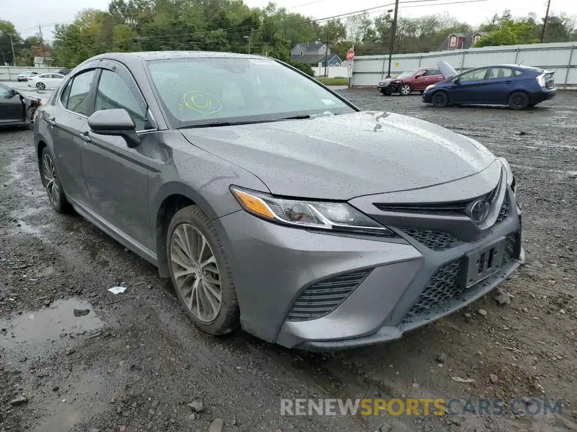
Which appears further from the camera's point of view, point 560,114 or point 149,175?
point 560,114

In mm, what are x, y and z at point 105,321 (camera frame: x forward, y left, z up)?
(2812, 1163, -675)

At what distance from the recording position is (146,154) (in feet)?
8.89

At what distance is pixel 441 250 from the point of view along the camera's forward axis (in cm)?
203

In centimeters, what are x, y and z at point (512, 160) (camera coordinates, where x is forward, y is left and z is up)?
(712, -360, 90)

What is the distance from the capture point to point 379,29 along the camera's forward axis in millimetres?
75750

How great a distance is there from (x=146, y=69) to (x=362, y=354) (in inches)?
91.7

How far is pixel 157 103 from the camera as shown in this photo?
280 cm

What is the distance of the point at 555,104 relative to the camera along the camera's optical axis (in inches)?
633

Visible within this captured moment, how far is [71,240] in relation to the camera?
4.15 meters

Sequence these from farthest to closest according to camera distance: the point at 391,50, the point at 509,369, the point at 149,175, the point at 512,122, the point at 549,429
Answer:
the point at 391,50
the point at 512,122
the point at 149,175
the point at 509,369
the point at 549,429

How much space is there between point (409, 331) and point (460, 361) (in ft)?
1.76

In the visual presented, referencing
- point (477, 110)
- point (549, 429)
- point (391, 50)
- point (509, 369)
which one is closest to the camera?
point (549, 429)

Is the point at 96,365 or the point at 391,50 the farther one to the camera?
the point at 391,50

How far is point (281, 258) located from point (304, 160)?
1.78 ft

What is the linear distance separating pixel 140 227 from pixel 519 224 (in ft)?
7.72

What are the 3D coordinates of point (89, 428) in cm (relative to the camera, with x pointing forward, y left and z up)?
(196, 88, -94)

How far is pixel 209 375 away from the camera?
2285 mm

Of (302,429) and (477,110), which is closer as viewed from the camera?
(302,429)

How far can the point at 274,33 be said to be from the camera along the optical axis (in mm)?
72938

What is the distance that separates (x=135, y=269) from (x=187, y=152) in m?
1.50

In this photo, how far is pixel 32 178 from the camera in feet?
21.9

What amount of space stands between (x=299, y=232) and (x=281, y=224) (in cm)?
9
